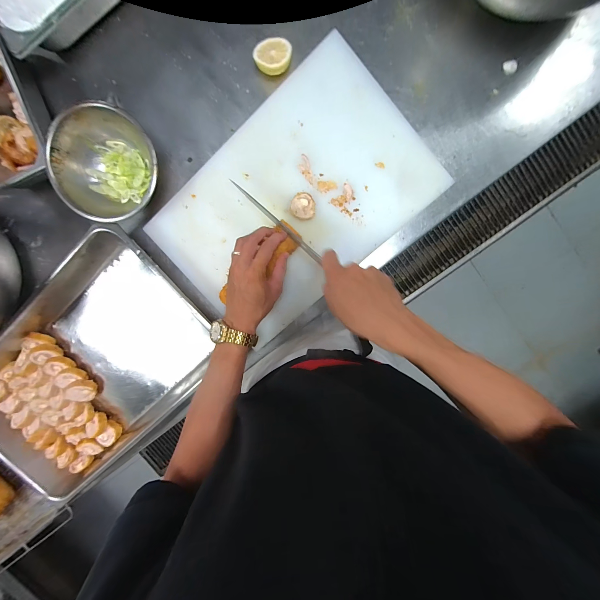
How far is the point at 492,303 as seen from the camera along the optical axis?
1.35 metres

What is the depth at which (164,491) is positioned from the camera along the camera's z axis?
0.917 feet

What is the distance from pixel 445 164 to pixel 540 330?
141.5 cm

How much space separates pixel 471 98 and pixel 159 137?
1.753 feet

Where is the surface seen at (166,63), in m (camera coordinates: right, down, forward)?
(-0.232, -0.410, 0.446)

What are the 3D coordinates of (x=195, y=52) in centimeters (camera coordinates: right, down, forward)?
(-17.9, -42.4, 44.2)

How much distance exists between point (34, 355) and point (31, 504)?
38.5cm

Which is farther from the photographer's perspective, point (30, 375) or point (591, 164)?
point (591, 164)

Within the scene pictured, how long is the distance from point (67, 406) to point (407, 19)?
95.3cm

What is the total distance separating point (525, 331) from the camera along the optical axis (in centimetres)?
137.2

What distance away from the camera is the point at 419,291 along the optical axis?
1.36m

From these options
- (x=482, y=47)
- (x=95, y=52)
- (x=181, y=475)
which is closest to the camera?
(x=181, y=475)

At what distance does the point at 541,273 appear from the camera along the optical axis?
1299 mm

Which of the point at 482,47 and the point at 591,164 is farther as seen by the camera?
the point at 591,164

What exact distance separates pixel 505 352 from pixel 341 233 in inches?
58.87

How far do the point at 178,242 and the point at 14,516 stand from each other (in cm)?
78.6

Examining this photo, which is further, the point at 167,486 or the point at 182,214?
the point at 182,214

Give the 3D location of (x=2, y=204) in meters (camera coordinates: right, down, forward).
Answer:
(-0.580, -0.186, 0.502)

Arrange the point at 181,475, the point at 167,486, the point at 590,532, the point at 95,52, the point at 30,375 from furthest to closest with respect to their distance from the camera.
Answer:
the point at 30,375, the point at 95,52, the point at 181,475, the point at 167,486, the point at 590,532

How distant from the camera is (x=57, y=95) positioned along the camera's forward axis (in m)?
0.46

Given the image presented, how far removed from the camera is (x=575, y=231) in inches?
54.85

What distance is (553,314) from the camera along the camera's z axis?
1.32m

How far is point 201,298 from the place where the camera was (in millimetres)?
508
